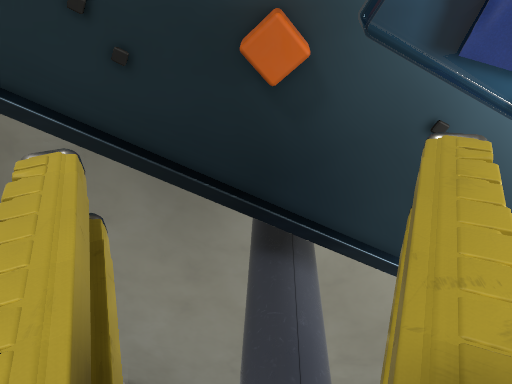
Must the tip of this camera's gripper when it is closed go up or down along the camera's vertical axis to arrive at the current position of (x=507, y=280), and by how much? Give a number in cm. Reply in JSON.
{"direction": "down", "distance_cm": 1.9}

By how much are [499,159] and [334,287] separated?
4.857 ft

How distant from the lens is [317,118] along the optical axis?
0.480 meters

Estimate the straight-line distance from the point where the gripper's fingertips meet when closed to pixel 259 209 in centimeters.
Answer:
39.6

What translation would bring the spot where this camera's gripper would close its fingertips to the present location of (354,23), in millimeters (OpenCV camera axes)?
(111, -186, 267)

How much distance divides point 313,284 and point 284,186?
270mm

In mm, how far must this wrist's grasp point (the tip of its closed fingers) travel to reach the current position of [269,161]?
375

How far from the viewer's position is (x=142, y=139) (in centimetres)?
50.8

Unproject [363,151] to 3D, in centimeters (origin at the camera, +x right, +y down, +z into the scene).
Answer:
(14.5, -5.5, 50.4)

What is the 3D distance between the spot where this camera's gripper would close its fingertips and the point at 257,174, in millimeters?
386

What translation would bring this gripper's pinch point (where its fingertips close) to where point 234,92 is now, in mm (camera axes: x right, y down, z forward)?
(-25, -123, 318)

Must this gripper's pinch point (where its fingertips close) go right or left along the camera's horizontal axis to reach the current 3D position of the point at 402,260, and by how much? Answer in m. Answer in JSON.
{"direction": "right", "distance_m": 0.050}

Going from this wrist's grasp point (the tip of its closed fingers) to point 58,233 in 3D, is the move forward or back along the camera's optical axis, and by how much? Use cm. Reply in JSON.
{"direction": "back", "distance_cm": 5.0}

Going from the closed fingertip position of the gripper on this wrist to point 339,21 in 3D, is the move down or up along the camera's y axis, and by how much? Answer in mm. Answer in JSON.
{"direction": "up", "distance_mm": 188}

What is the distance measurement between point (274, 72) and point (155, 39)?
14.6 cm

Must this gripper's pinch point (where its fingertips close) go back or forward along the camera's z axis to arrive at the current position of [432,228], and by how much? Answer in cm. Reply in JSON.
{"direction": "back", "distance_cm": 5.7}

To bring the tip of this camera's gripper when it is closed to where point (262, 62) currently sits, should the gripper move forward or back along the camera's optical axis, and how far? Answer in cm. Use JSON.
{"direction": "forward", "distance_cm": 25.8}

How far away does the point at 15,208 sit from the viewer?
10.4cm

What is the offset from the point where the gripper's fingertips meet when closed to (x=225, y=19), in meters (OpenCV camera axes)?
(-0.032, -0.192, 0.271)

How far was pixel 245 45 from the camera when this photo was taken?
1.302ft
